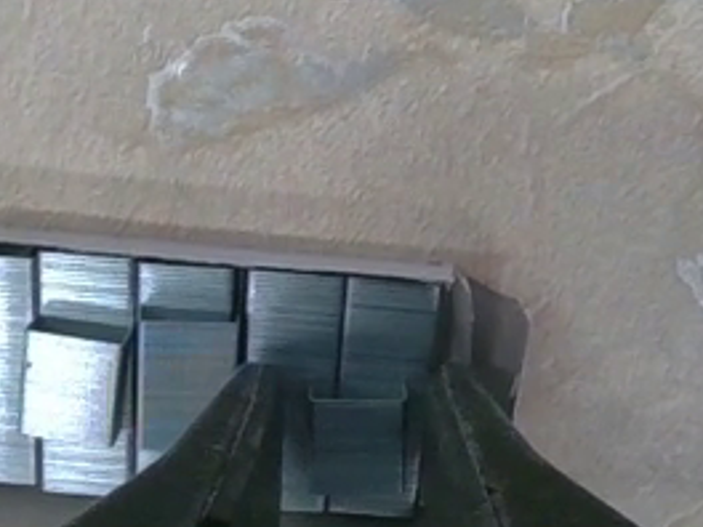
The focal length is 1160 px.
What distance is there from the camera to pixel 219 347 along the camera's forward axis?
0.149m

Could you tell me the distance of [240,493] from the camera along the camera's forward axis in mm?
100

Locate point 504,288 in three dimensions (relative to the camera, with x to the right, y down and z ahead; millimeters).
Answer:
(21, 3, 157)

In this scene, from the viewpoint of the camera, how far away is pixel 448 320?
15.2 centimetres

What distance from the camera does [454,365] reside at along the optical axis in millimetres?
143

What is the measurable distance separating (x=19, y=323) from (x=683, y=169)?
89 millimetres

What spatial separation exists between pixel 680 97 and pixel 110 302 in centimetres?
7.8

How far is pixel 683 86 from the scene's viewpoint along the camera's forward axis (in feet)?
0.487

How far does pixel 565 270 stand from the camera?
156 millimetres

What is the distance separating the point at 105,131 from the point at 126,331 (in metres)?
0.026

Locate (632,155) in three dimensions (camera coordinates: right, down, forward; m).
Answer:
(0.037, -0.014, 0.151)

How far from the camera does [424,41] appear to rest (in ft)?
0.481

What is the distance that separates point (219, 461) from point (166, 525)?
17 millimetres

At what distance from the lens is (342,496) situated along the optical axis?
0.517ft

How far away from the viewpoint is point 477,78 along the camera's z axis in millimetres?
148

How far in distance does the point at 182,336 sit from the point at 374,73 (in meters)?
0.042

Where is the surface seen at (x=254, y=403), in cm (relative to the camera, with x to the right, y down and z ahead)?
(-1.0, 1.5, 12.6)
